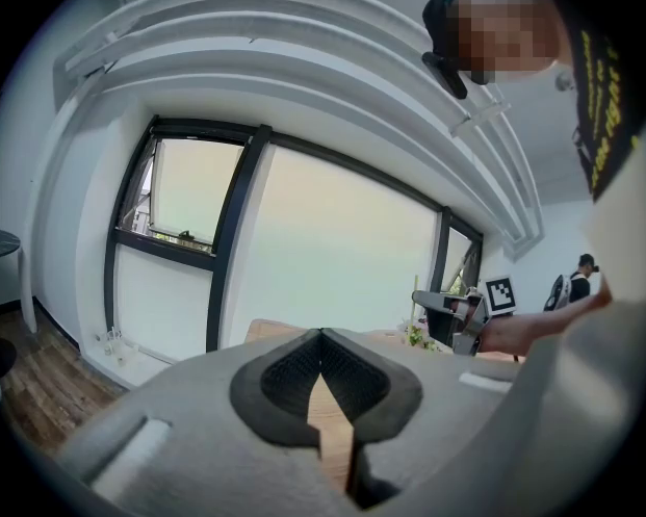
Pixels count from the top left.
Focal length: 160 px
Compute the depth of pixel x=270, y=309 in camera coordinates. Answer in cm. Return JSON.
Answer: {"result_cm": 96}
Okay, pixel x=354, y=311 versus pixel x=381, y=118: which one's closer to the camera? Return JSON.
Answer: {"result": "pixel x=381, y=118"}
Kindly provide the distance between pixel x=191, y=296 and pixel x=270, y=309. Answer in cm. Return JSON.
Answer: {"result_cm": 51}
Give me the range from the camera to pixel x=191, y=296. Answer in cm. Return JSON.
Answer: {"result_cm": 79}
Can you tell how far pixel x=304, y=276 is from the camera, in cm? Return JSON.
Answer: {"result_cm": 100}
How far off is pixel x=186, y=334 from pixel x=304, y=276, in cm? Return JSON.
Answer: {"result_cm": 90}
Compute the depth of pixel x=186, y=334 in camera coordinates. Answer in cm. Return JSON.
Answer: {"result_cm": 79}
